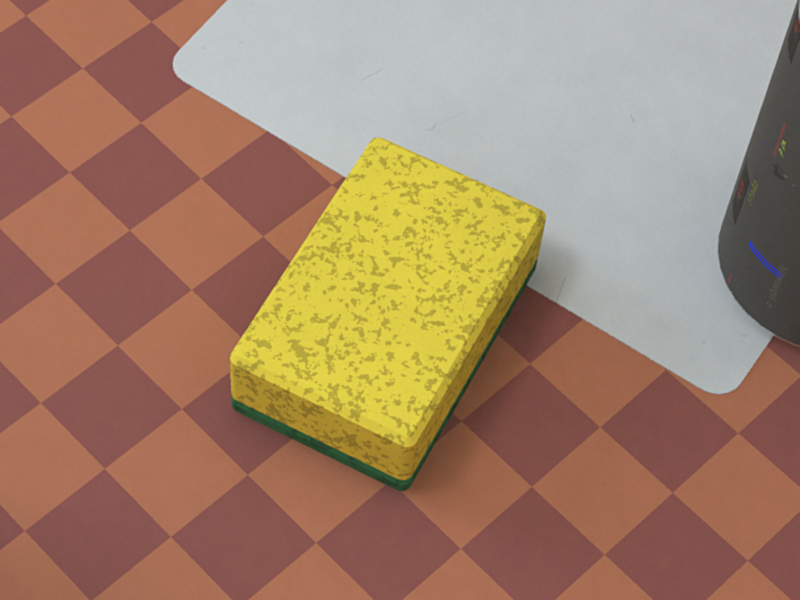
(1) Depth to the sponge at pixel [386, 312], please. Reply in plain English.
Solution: It's roughly 23.0 inches from the lens.
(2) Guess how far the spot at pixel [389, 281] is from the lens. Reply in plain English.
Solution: 23.2 inches from the camera.
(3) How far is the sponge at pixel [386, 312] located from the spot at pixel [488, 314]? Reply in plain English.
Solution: Straight line: 1.1 inches.
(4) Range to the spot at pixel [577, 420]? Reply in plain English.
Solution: Maybe 23.8 inches.
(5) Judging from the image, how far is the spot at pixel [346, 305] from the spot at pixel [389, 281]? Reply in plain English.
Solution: About 0.6 inches.
